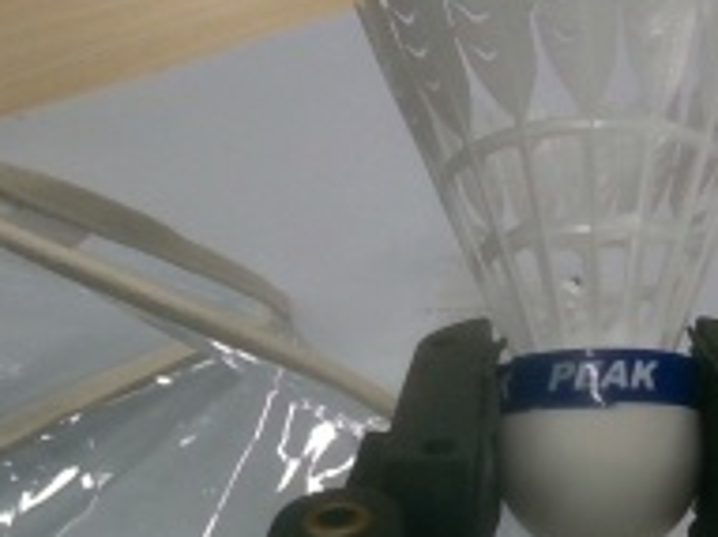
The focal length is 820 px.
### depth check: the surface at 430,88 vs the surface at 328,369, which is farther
The surface at 328,369

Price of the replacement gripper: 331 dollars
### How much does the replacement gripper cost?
The replacement gripper costs 331 dollars.

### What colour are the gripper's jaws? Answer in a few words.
Dark grey or black

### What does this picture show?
A dark gripper is holding a white shuttlecock with a blue band, with shiny clear plastic with beige edging on a pale surface beside it.

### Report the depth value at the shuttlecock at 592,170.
8.7 centimeters

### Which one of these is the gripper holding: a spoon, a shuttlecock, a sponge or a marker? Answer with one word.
Shuttlecock

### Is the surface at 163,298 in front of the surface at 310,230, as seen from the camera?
Yes

